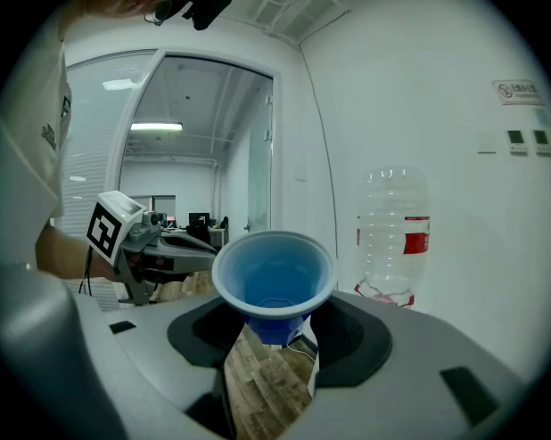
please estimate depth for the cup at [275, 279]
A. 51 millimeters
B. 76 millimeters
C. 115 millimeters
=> C
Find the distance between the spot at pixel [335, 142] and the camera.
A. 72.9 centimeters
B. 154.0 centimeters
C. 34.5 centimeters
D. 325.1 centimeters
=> A
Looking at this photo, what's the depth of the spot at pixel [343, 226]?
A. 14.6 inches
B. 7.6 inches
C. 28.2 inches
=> C
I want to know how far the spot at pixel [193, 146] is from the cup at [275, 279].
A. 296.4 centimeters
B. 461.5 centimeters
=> B
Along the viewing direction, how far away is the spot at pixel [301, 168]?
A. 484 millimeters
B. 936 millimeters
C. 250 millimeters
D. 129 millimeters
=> B
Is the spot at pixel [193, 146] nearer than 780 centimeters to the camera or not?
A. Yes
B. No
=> A
